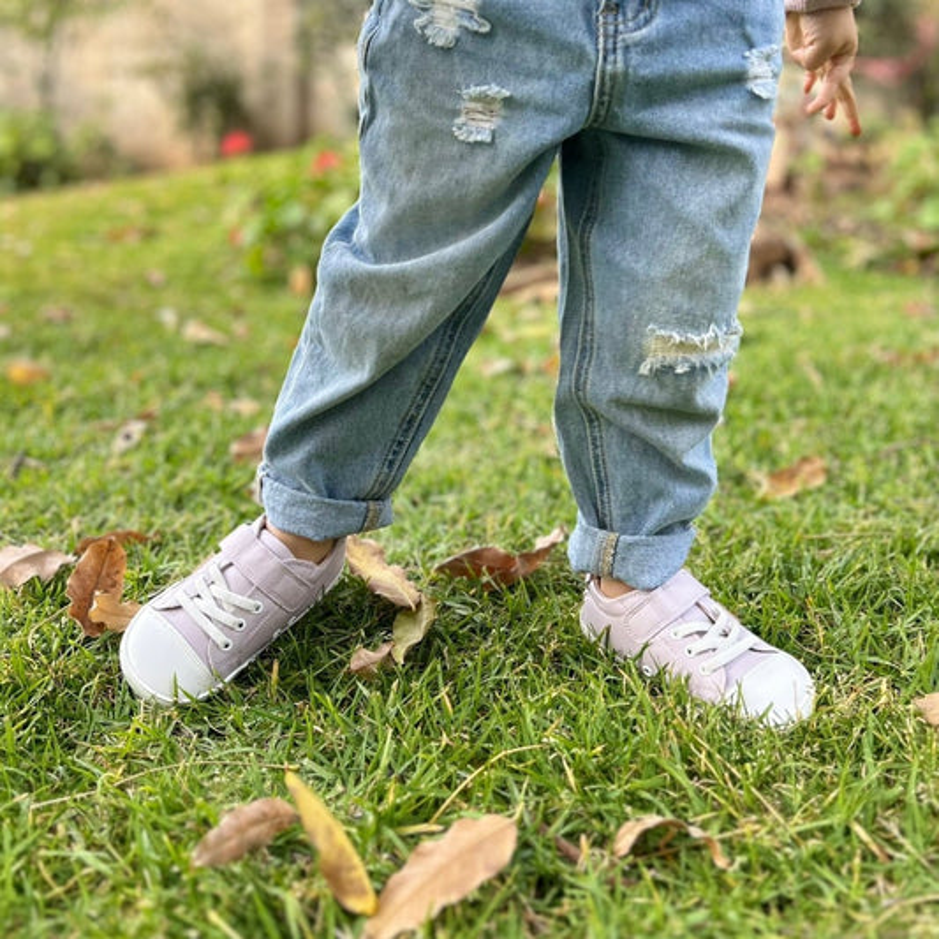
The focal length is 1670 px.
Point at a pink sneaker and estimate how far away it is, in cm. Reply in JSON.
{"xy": [700, 649], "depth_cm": 100.1}
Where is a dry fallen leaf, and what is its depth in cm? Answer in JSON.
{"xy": [333, 850], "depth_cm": 82.2}
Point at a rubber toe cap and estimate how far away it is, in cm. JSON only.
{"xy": [162, 661], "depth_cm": 98.9}
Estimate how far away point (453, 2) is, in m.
0.885
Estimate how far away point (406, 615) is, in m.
1.058
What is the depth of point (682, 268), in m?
0.945
